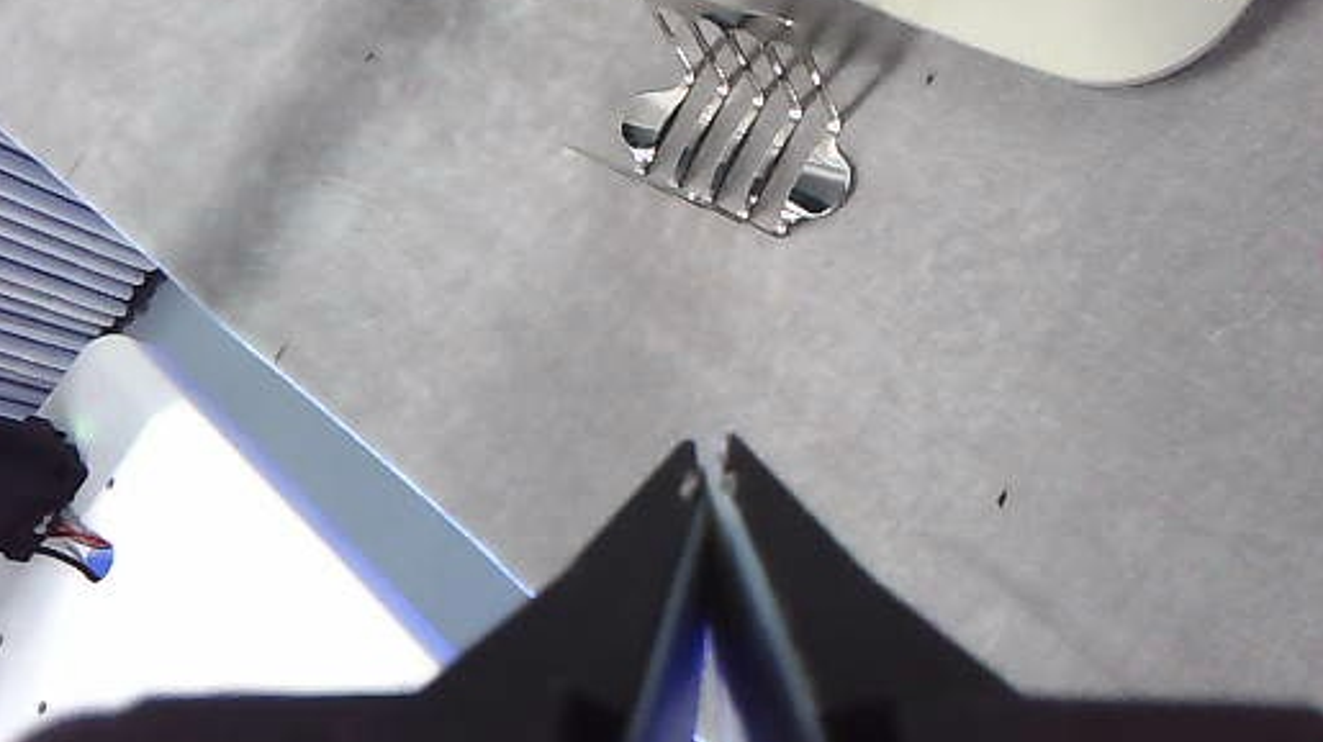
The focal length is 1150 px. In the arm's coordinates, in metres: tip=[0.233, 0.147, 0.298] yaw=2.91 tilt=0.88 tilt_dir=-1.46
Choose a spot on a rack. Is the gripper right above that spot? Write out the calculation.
Rack: at (741, 111)
Where the gripper would land: (1053, 707)
Gap right in the picture ≈ -0.099 m
Gap up in the picture ≈ 0.234 m
Picture right, in the arm's axes = (cos(yaw), sin(yaw)) = (cos(2.91), sin(2.91)) = (-0.973, 0.230)
Picture up, in the arm's axes = (-sin(yaw), cos(yaw)) = (-0.230, -0.973)
Move = gap right · picture right + gap up · picture up = -0.099 · (-0.973, 0.230) + 0.234 · (-0.230, -0.973) = (0.043, -0.250) m
New position = tip + move = (0.233, 0.147) + (0.043, -0.250) = (0.276, -0.103) m
Length of the move = √(0.043² + (-0.250)²) = 0.254 m
Lined up (within 0.02 m)? 0.254 ≥ 0.02, so no
